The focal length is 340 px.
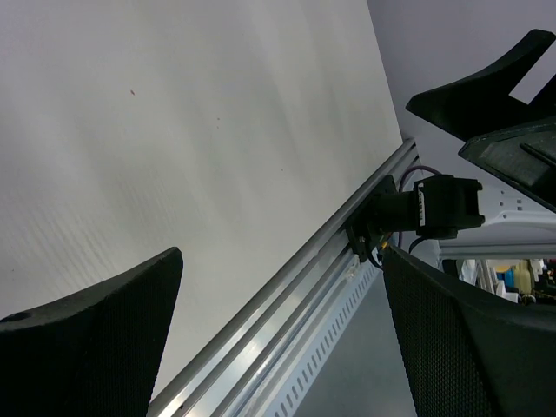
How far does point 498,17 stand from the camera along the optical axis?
0.60 meters

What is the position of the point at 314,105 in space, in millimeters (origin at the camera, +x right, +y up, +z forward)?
(42, 140, 456)

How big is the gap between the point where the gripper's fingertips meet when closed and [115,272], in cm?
14.4

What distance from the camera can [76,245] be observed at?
8.50 inches

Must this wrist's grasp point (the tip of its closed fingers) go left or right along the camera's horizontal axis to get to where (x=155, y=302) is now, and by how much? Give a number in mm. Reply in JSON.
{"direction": "left", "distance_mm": 43}

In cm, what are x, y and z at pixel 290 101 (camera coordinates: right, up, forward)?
(0.9, 13.2, 41.4)

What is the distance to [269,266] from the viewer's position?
1.174 feet

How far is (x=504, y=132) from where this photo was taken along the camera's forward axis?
20.7cm

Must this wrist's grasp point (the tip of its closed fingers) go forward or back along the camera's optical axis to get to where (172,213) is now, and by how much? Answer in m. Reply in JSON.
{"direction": "forward", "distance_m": 0.123}

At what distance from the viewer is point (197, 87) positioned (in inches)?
11.98

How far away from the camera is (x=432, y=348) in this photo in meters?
0.10

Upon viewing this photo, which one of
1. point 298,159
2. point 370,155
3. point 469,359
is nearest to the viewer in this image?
point 469,359

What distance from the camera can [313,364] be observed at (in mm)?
396

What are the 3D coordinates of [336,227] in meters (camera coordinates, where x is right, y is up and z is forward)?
(0.074, -0.024, 0.469)

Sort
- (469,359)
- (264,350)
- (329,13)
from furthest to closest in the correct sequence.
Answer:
(329,13)
(264,350)
(469,359)

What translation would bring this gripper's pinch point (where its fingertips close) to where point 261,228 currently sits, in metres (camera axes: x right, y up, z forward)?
(-0.021, 0.000, 0.203)

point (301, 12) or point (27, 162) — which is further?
point (301, 12)

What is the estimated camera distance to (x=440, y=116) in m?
0.29

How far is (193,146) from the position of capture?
0.29 m

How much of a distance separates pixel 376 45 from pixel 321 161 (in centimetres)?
35.1

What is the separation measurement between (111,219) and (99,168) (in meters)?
0.04

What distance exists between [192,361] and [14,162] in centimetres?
18.9

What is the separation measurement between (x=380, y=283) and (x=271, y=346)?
28.0 centimetres

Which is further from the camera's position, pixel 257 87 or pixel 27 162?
pixel 257 87

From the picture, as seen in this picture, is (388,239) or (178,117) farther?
(388,239)

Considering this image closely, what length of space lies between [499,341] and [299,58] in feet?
1.42

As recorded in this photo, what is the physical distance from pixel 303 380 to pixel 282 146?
0.27 metres
